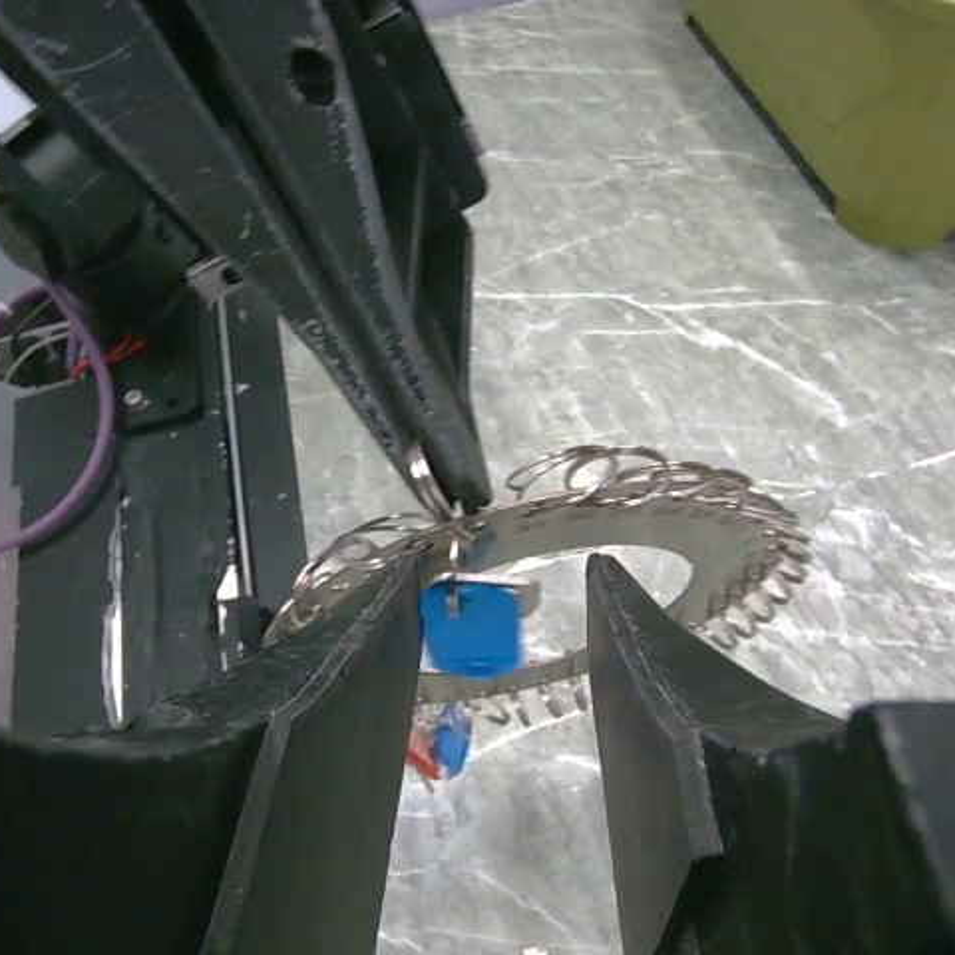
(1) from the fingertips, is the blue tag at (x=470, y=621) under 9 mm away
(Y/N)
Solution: N
